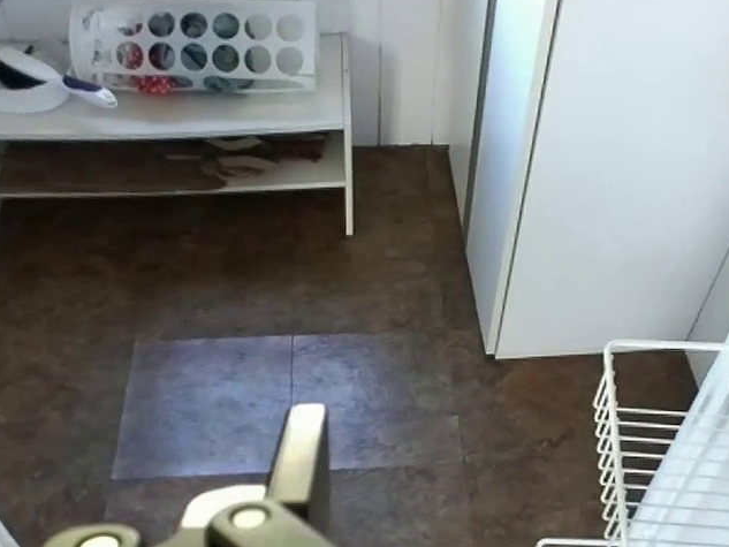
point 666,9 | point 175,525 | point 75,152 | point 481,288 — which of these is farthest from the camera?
point 75,152

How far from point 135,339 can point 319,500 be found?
5.135ft

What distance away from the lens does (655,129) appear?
1128 mm

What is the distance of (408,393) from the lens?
5.142 feet

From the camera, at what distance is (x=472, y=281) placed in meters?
1.703

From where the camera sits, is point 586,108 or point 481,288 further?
point 481,288

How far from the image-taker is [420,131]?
1909 mm

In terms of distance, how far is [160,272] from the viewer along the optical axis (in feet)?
5.729

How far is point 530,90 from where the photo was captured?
108.7 centimetres

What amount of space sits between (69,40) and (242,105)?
1.091 ft

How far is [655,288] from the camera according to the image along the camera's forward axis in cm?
140.5

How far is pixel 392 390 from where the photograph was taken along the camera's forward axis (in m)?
1.571

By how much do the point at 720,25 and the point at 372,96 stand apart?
924 millimetres

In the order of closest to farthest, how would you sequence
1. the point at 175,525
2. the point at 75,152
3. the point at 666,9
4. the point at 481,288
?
the point at 666,9, the point at 175,525, the point at 481,288, the point at 75,152

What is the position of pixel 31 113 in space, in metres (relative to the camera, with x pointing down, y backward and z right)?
(-0.298, -1.643, -0.623)

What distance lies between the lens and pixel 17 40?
1728 millimetres

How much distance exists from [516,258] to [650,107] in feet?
1.046

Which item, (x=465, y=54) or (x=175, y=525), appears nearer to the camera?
(x=175, y=525)

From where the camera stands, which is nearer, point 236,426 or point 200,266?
point 236,426

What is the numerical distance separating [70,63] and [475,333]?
0.939 m

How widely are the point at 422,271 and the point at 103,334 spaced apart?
0.643 metres

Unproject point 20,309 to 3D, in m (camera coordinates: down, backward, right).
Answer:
(0.072, -1.687, -0.673)

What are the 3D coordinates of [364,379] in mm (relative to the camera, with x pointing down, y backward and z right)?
(201, -1585, 1)
